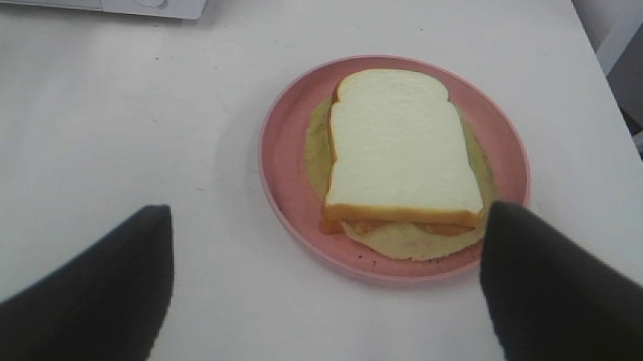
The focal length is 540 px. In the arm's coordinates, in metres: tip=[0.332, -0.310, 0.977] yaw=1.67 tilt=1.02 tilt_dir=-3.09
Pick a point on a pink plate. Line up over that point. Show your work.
Pink plate: pixel (285, 172)
Going straight down, the gripper lands: below the picture
Error right in the picture ≈ -0.009 m
Error up in the picture ≈ 0.167 m
Picture right, in the arm's axes = (cos(yaw), sin(yaw)) = (cos(1.67), sin(1.67)) = (-0.099, 0.995)
Picture up, in the arm's axes = (-sin(yaw), cos(yaw)) = (-0.995, -0.099)
Move = error right · picture right + error up · picture up = -0.009 · (-0.099, 0.995) + 0.167 · (-0.995, -0.099) = (-0.165, -0.025) m
New position = tip + move = (0.332, -0.310) + (-0.165, -0.025) = (0.167, -0.335) m
Length of the move = √((-0.165)² + (-0.025)²) = 0.167 m
Lined up already (within 0.02 m)? 0.167 ≥ 0.02, so no
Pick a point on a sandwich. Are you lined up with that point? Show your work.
Sandwich: pixel (399, 147)
Going straight down, the gripper lands: below the picture
Error right in the picture ≈ 0.074 m
Error up in the picture ≈ 0.164 m
Picture right, in the arm's axes = (cos(yaw), sin(yaw)) = (cos(1.67), sin(1.67)) = (-0.099, 0.995)
Picture up, in the arm's axes = (-sin(yaw), cos(yaw)) = (-0.995, -0.099)
Move = error right · picture right + error up · picture up = 0.074 · (-0.099, 0.995) + 0.164 · (-0.995, -0.099) = (-0.171, 0.057) m
New position = tip + move = (0.332, -0.310) + (-0.171, 0.057) = (0.161, -0.253) m
Length of the move = √((-0.171)² + 0.057²) = 0.180 m
Lined up (within 0.02 m)? 0.180 ≥ 0.02, so no
